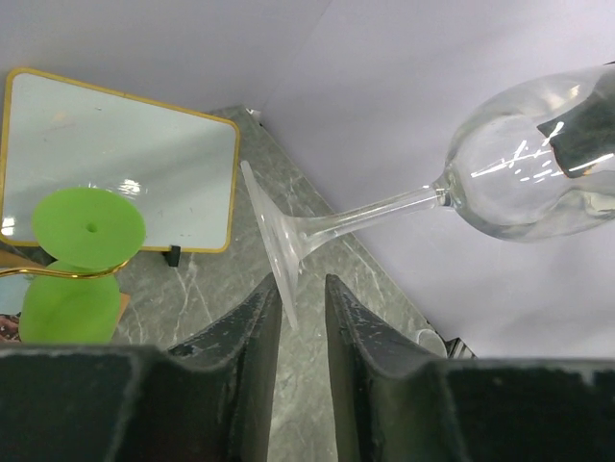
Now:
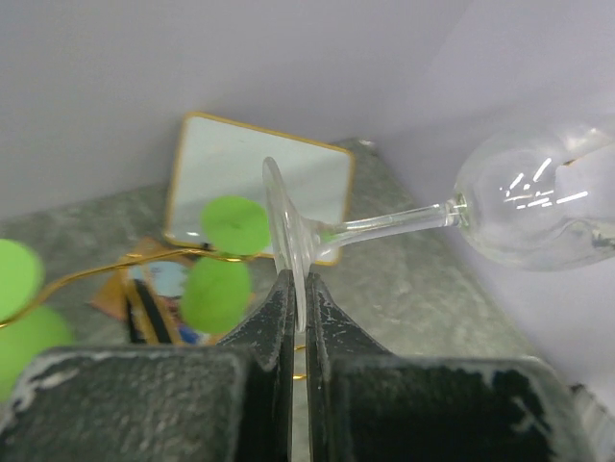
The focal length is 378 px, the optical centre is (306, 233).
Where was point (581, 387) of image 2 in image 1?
[459, 339]
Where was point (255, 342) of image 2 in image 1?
on the gripper
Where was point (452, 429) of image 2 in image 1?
on the gripper
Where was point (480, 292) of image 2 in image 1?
[372, 263]
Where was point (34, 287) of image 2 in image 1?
out of view
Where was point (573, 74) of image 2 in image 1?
[451, 49]
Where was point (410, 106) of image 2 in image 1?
[297, 73]
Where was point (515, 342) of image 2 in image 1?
[404, 308]
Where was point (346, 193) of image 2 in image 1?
[233, 171]
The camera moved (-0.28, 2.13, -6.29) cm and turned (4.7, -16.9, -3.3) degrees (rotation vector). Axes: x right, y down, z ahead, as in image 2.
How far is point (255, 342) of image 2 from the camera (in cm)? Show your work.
Match in image 1: it moves with the camera, so can't triangulate
Depth ≈ 8.2 cm
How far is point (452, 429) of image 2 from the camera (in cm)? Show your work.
Match in image 1: it moves with the camera, so can't triangulate
Depth ≈ 2.9 cm
